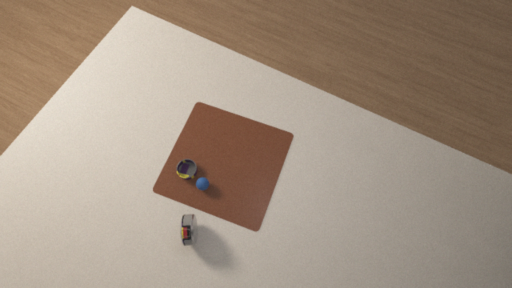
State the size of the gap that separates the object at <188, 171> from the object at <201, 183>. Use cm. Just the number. 2.0
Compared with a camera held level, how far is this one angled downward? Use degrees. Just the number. 68
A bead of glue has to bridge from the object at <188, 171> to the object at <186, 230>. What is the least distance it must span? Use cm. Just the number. 11.6
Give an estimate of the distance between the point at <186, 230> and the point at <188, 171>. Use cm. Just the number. 20.8
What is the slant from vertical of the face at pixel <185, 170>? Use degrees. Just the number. 90
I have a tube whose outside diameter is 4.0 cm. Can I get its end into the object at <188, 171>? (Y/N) Y.
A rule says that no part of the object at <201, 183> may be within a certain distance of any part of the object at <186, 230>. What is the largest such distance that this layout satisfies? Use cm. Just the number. 7.9
